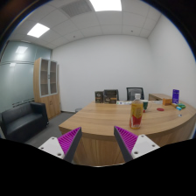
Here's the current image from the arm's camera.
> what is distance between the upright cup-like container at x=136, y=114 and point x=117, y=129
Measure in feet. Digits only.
0.8
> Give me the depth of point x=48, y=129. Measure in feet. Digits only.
4.6
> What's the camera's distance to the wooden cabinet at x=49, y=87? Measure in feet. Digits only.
6.2
